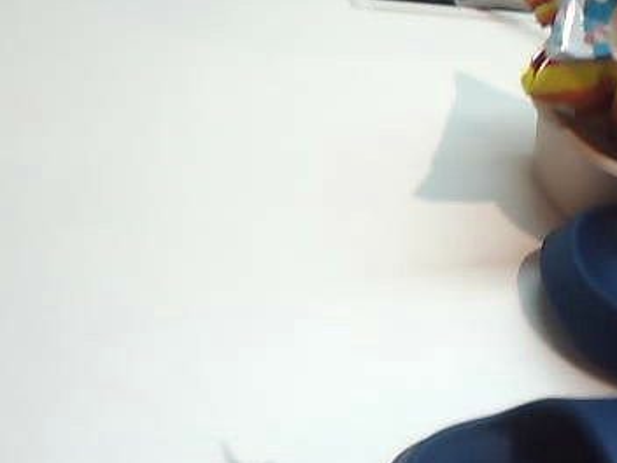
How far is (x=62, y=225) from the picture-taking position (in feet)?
1.026

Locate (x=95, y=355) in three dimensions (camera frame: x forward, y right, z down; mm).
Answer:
(268, -66, 39)

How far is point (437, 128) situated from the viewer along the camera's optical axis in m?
0.416

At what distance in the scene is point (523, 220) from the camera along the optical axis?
36.2 centimetres

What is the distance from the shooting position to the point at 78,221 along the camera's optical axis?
315 mm

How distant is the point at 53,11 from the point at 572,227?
296 millimetres

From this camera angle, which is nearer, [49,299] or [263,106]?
[49,299]

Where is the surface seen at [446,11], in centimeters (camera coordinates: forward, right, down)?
(54.6, 9.6, -15.5)

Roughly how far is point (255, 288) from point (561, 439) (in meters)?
0.128

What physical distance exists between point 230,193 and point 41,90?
0.107m

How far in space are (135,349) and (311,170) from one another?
12.8 centimetres

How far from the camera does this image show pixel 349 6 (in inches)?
20.60

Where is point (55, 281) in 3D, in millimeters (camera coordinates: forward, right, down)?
(289, -85, 17)

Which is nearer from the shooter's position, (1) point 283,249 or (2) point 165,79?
(1) point 283,249

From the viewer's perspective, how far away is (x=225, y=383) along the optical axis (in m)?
0.265

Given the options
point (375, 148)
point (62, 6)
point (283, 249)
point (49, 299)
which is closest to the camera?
point (49, 299)

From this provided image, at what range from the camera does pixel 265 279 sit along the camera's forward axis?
1.001 feet

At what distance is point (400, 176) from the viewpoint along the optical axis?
1.231ft

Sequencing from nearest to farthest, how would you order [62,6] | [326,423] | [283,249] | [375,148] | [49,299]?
[326,423], [49,299], [283,249], [375,148], [62,6]

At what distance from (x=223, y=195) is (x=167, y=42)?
0.136m

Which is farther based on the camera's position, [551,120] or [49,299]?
[551,120]

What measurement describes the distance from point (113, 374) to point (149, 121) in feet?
0.486

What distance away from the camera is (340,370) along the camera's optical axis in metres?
0.276
